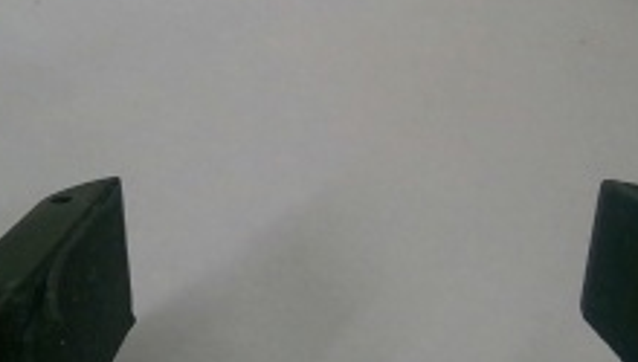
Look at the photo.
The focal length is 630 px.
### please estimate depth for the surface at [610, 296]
Close to 9.4 centimeters.

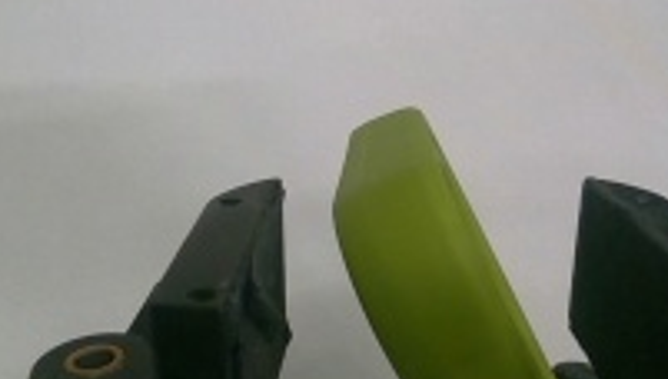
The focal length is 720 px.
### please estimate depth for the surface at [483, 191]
Close to 26.9 centimeters.

